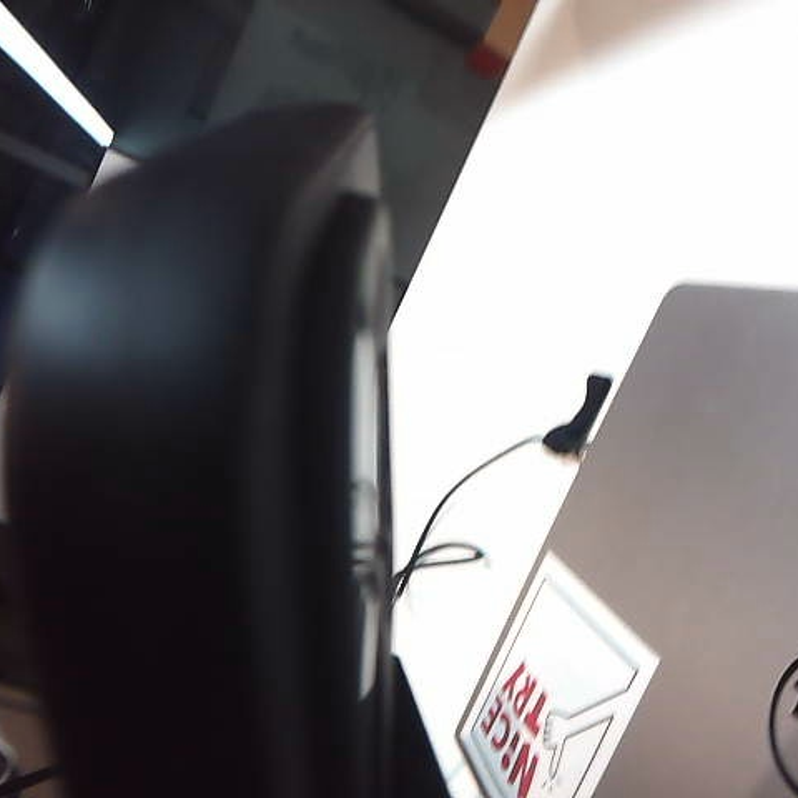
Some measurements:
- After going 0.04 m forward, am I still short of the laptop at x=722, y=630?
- yes
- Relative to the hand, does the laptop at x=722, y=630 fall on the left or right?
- Right.
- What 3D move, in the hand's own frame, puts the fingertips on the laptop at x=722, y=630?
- Right: 0.099 m / down: 0.100 m / forward: 0.100 m.
